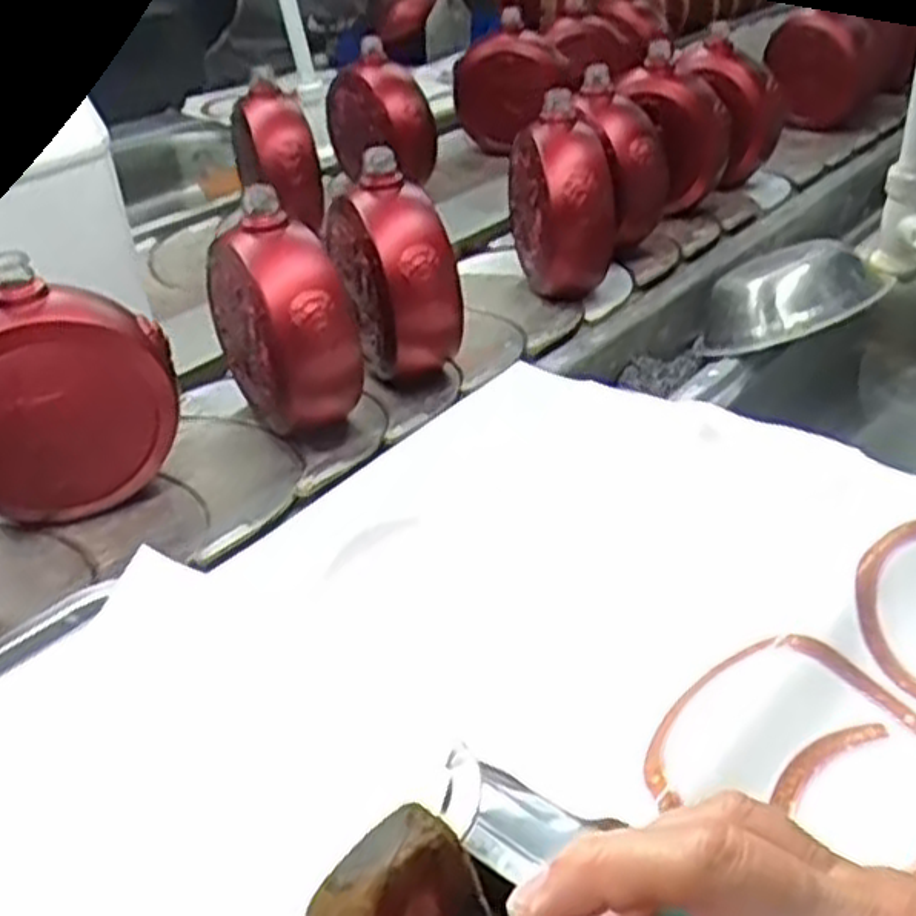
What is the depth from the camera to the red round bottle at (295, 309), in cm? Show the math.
Opposite edges: (245, 187), (336, 422)
Real size across the view ≈ 16.7 cm
Size in the image = √((336 − 245)² + (422 − 187)²) = 252 px
Focal length ≈ 1000 px
Depth = focal length × real size / size in the image = 1000 × 16.7 / 252 = 66.3 cm
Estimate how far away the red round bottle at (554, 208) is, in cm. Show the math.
Opposite edges: (553, 88), (569, 300)
Real size across the view ≈ 17.9 cm
Size in the image = √((569 − 553)² + (300 − 88)²) = 213 px
Depth = focal length × real size / size in the image = 1000 × 17.9 / 213 = 84.0 cm
